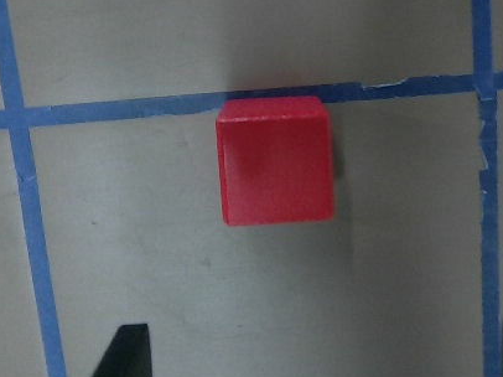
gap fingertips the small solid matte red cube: 10.0 centimeters
